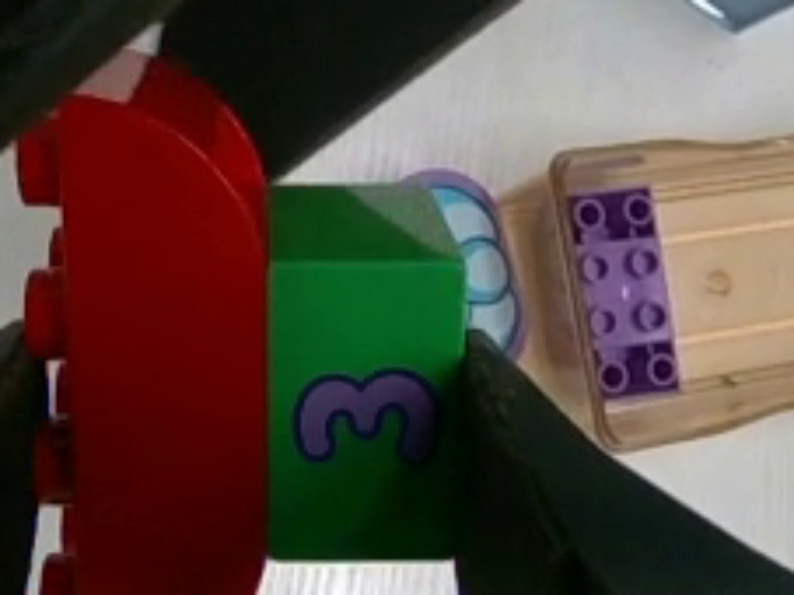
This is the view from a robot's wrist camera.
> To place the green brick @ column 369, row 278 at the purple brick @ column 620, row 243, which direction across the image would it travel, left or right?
Right.
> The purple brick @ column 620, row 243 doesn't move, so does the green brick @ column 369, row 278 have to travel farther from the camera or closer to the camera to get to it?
Farther.
